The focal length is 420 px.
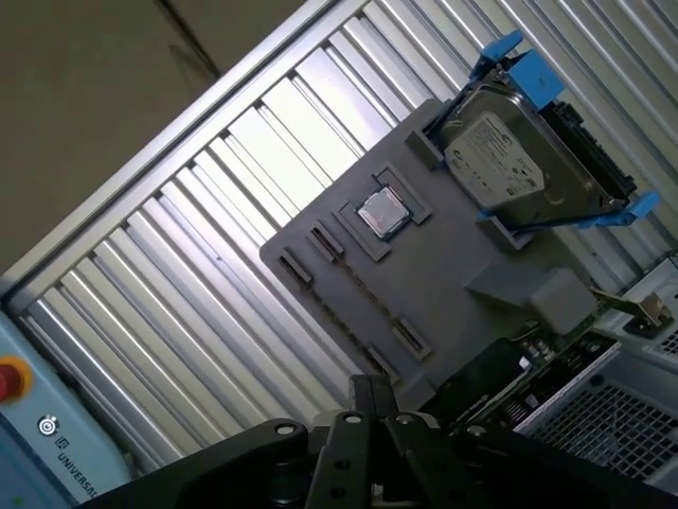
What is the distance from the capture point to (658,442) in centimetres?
23.1

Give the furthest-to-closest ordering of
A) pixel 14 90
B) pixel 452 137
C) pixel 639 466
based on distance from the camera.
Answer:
pixel 14 90 → pixel 452 137 → pixel 639 466

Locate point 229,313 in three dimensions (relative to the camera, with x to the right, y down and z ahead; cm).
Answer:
(-9.8, 4.8, 37.0)

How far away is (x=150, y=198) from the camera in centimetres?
36.6

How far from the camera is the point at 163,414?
37.3cm

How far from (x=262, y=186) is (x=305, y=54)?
0.120 meters

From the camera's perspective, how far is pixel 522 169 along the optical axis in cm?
25.6

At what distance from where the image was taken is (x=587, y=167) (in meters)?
0.218

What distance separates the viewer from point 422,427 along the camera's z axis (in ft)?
0.361

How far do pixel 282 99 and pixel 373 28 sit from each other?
0.101 meters

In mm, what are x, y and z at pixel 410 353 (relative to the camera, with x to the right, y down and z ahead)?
(61, 82, 364)

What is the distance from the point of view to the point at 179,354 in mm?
371

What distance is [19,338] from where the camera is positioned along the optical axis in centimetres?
33.3

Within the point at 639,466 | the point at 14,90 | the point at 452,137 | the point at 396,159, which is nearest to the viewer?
the point at 639,466

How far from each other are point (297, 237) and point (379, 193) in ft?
0.259

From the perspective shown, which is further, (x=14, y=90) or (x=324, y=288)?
(x=14, y=90)

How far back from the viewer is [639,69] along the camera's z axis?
36.6 cm

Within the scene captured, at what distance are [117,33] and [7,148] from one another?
44.2 cm

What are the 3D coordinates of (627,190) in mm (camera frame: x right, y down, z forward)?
(150, -36, 215)

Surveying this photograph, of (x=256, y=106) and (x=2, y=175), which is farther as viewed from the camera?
(x=2, y=175)

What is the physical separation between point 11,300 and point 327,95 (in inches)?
13.09

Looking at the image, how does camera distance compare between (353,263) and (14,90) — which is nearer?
(353,263)

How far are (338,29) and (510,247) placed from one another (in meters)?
0.238
